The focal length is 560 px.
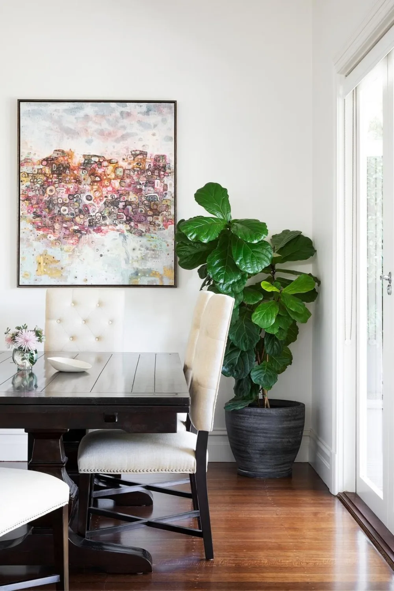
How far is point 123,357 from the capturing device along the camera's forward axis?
9.48 feet

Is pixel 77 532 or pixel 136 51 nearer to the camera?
pixel 77 532

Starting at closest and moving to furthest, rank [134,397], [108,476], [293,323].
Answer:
[134,397] < [108,476] < [293,323]

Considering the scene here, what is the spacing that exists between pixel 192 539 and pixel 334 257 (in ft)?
5.48

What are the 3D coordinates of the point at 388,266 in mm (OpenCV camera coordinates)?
(877, -135, 2547)

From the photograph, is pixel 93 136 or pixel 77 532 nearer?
pixel 77 532

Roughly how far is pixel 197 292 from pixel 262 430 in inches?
39.8

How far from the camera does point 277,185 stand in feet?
12.3

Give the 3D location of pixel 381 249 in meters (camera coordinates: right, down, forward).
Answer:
(0.90, -0.22, 2.70)

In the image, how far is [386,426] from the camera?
2.52 m

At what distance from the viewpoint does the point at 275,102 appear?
3756 millimetres

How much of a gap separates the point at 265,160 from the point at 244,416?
1699 mm

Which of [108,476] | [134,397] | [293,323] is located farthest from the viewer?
[293,323]

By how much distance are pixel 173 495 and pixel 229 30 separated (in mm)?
2958

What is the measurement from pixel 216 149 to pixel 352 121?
0.99 m

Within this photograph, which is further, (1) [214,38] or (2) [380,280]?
(1) [214,38]

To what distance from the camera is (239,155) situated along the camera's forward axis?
3752 millimetres

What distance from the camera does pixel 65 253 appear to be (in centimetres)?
369

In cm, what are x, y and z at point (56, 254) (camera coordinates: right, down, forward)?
(-93, -27, 369)

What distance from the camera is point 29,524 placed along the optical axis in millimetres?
2160

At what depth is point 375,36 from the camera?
2.60m

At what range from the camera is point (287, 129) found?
12.3ft

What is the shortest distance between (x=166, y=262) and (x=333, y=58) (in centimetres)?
159
